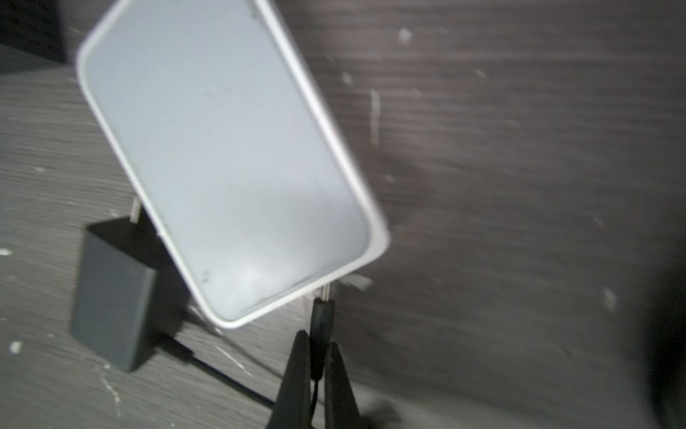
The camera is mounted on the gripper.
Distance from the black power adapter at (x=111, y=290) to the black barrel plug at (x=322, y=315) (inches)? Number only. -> 3.3
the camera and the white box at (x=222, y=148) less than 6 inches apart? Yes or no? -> yes
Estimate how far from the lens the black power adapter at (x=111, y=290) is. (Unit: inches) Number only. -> 3.7
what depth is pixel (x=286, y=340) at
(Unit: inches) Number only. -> 4.2
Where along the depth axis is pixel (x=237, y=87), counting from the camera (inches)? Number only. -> 2.7
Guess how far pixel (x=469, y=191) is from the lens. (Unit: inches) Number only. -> 3.1
